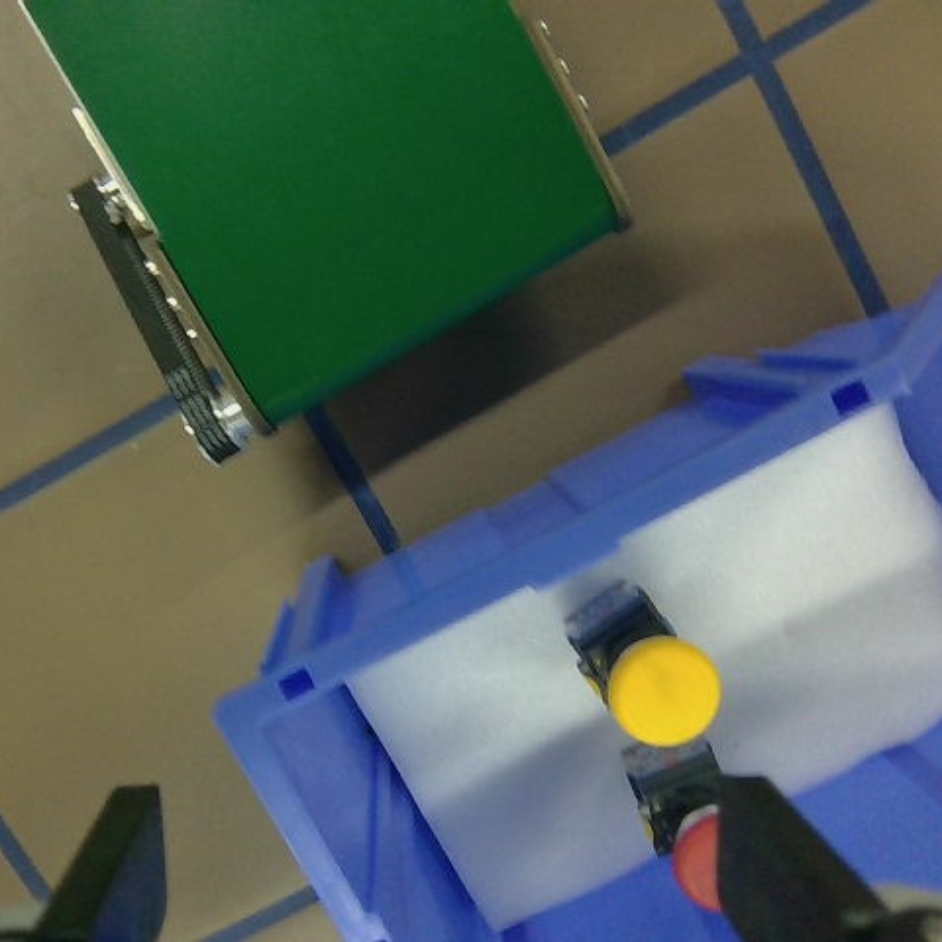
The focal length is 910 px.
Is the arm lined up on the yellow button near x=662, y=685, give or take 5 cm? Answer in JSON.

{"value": false}

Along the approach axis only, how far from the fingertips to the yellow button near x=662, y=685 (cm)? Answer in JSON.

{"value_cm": 14.8}

